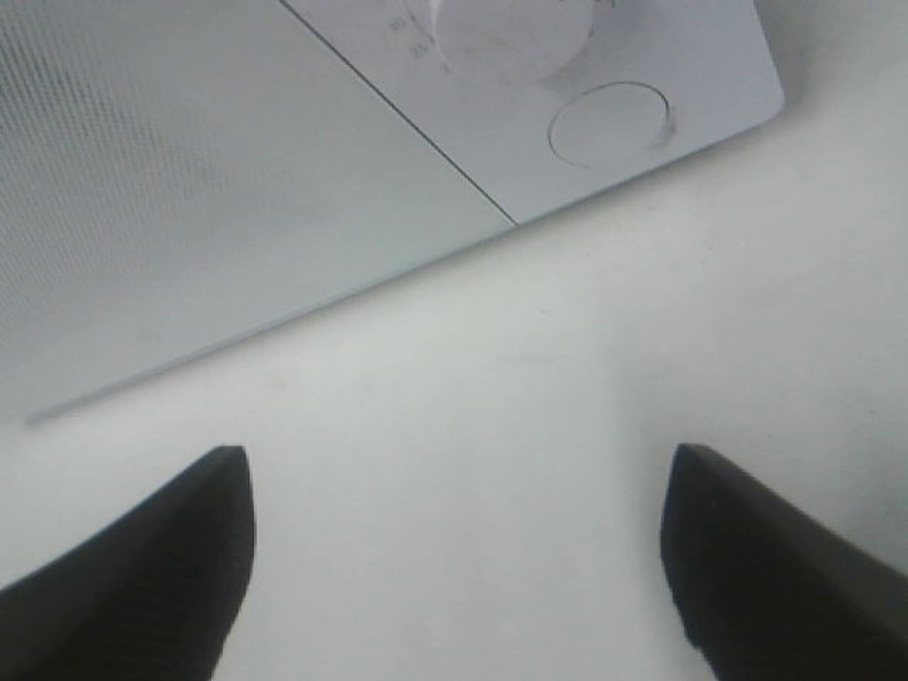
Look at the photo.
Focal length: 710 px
**to point at the round button seen at [607, 125] how must the gripper move in left right and up down
Measure in m.**
right by 0.048 m and up by 0.049 m

**How far does the knob seen at [511, 37] sit to either side of the jaws in m?**
right by 0.014 m

**How far should the end effector advance along its axis to be level with the round button seen at [607, 125] in m?**
approx. 0.113 m

**Give the along-axis distance from the fingertip plane to the knob seen at [511, 37]. Measure in m.**
approx. 0.070 m

